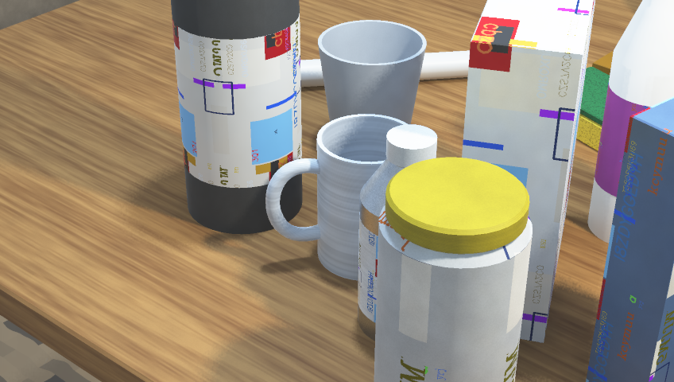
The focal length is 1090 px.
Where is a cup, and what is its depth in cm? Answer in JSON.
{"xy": [371, 79], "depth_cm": 83.0}
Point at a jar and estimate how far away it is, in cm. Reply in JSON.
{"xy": [451, 273], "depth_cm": 55.1}
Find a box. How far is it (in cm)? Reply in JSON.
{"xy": [530, 119], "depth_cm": 61.6}
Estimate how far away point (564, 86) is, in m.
0.600
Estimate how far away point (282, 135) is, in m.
0.770
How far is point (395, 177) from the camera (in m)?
0.585
